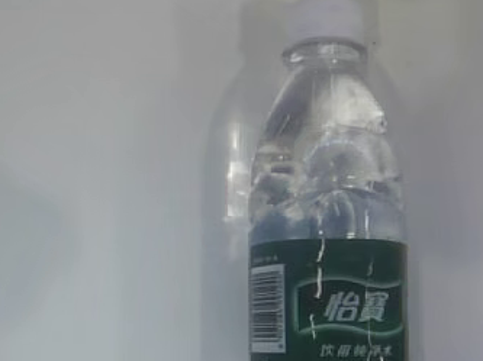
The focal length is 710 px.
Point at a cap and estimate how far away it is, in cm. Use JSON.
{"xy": [321, 15], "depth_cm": 27.1}
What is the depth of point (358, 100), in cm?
26.6
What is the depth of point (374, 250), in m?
0.25
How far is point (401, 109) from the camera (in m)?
0.31
